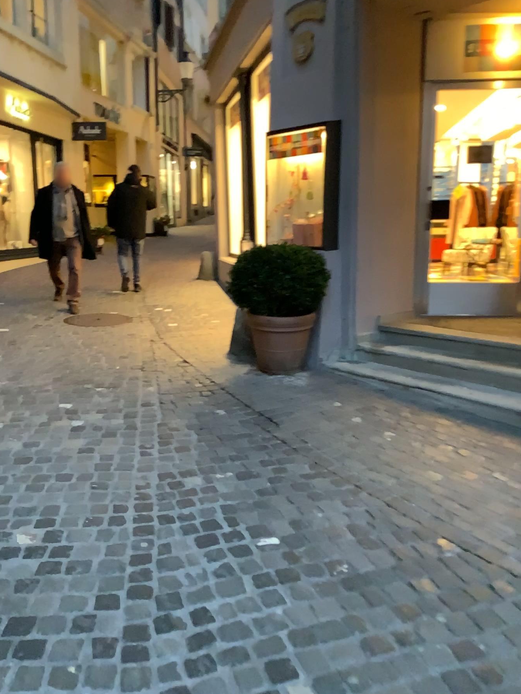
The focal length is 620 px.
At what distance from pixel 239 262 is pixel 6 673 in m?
3.34

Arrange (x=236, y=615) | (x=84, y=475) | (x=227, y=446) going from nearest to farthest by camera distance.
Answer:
(x=236, y=615), (x=84, y=475), (x=227, y=446)

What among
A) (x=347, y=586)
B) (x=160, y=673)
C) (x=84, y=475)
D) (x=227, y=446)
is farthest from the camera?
(x=227, y=446)

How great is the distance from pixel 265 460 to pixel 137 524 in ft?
2.86

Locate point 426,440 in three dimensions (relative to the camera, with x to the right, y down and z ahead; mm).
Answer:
(944, 530, 3529)

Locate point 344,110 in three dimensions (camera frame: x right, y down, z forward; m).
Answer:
(0.63, -1.79, 4.61)

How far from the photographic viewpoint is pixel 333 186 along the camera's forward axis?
15.6 ft

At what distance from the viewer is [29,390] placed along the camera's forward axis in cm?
420

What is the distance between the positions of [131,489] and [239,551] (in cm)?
71

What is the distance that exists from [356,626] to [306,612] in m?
0.16

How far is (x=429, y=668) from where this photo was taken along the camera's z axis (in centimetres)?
180

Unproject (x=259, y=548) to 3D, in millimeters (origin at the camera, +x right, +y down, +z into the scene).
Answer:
(-2, 773, 2392)

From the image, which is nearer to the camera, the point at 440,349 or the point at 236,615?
the point at 236,615

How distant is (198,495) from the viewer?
281cm

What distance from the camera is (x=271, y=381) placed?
4579 millimetres

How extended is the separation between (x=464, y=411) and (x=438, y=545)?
1.64m

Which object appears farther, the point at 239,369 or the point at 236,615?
the point at 239,369

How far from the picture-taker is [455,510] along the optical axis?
8.98 feet

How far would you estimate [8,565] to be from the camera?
2235 mm

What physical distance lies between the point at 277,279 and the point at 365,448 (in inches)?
61.8

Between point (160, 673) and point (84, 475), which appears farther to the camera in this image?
point (84, 475)

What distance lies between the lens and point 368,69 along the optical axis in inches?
188

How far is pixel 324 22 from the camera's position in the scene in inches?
184
